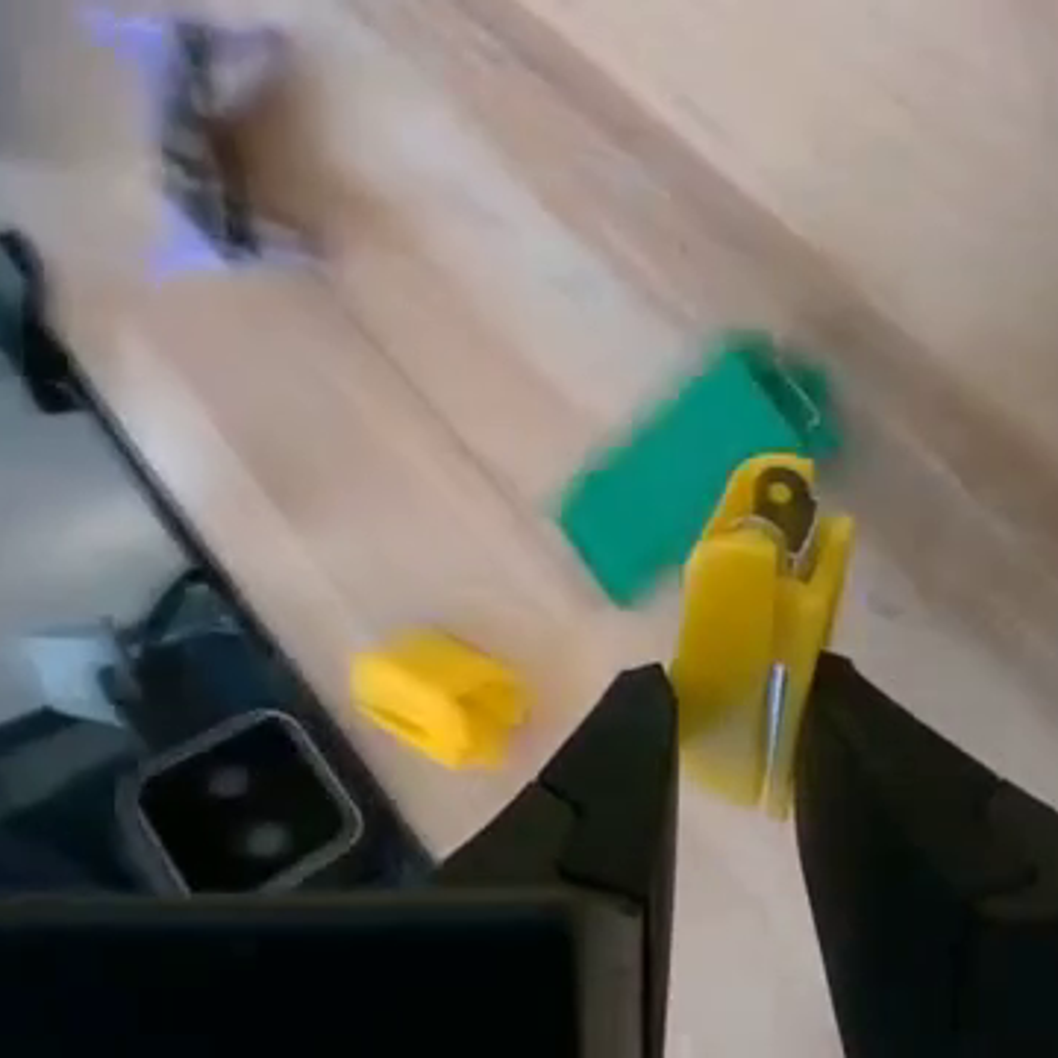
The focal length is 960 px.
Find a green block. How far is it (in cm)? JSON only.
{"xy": [677, 486], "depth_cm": 12.2}
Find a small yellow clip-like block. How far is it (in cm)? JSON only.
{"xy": [750, 601], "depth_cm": 9.3}
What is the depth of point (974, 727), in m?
0.13
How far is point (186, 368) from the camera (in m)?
0.26
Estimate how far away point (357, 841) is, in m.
0.23
